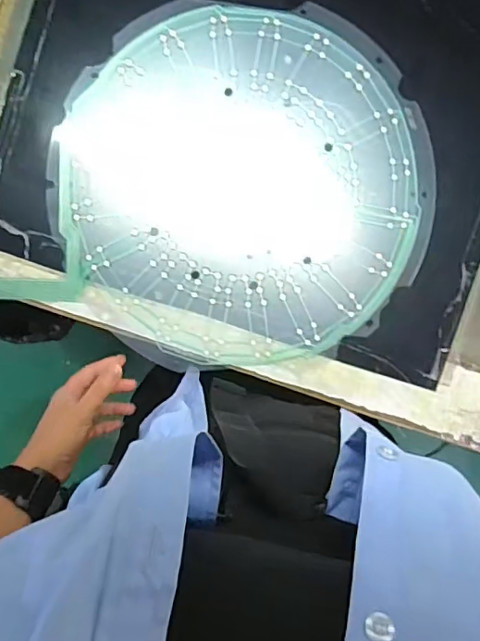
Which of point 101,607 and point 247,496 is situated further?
point 247,496

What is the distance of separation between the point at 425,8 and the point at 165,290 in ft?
1.208

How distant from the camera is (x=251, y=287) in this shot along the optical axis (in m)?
0.525

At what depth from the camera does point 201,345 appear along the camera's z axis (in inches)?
20.79

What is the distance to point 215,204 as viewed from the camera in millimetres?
519

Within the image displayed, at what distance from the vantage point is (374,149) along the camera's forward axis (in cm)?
51.7

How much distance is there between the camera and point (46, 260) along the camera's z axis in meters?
0.522

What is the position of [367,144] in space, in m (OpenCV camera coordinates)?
(0.125, -0.172, 0.517)

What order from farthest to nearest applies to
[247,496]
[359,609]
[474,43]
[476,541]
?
1. [474,43]
2. [247,496]
3. [476,541]
4. [359,609]

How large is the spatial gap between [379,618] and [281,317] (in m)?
0.338

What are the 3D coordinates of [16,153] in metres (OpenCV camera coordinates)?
(-0.220, -0.164, 0.515)

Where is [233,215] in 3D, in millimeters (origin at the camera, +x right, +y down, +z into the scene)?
(-6, -104, 521)

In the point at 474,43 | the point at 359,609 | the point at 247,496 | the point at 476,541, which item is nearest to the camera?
the point at 359,609

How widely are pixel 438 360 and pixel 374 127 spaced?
23.9cm

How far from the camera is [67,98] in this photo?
1.675 feet

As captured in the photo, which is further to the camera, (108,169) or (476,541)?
(108,169)

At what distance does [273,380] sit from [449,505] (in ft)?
0.940

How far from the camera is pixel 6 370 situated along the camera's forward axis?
5.303 feet

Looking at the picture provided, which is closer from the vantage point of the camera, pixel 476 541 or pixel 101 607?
pixel 101 607

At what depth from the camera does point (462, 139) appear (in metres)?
0.523

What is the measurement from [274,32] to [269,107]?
7.1 cm

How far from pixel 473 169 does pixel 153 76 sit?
329 millimetres

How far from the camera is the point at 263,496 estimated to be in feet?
1.114
